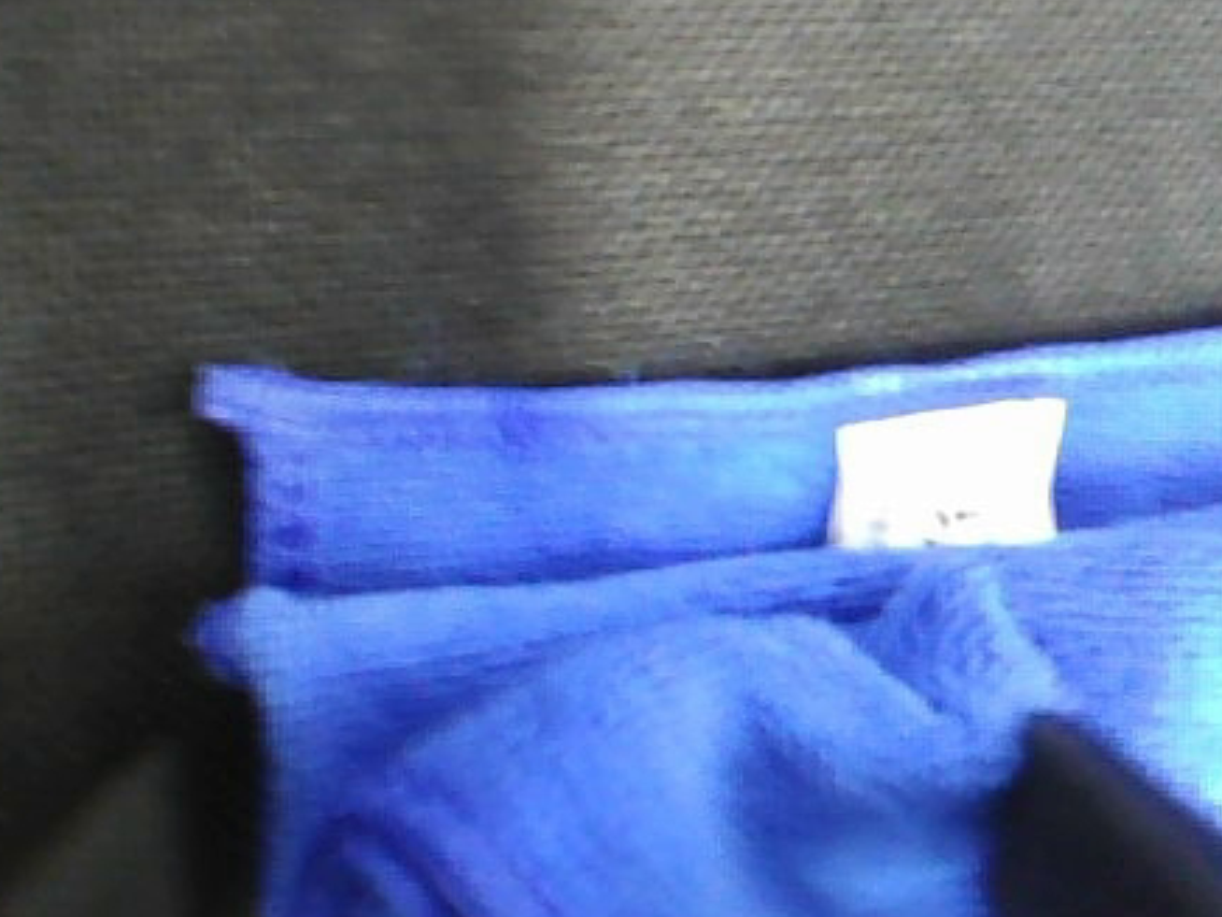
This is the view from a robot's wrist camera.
A grasp on the small white tag requires a jaw opening of about 1.3 centimeters.
